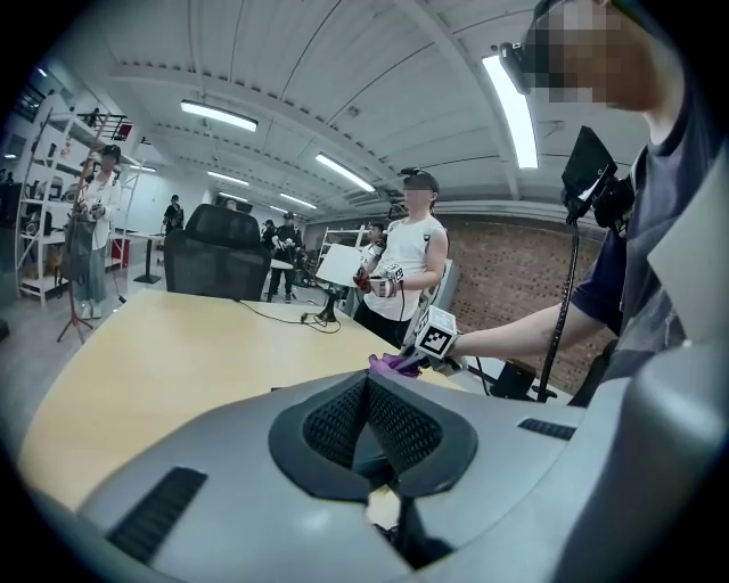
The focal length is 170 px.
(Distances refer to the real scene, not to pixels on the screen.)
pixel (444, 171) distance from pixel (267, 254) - 293.5 centimetres
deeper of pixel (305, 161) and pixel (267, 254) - Pixel (305, 161)
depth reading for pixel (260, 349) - 43.2 centimetres
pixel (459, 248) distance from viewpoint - 282.0 centimetres
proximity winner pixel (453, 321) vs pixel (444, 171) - Pixel (453, 321)
